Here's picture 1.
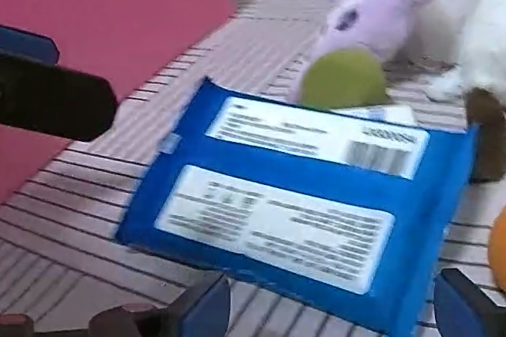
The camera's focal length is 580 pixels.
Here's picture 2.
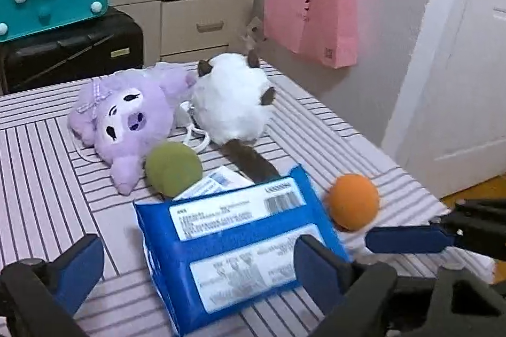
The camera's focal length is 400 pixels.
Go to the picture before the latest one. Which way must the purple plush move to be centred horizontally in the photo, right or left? left
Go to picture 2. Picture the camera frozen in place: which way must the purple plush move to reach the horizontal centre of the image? right
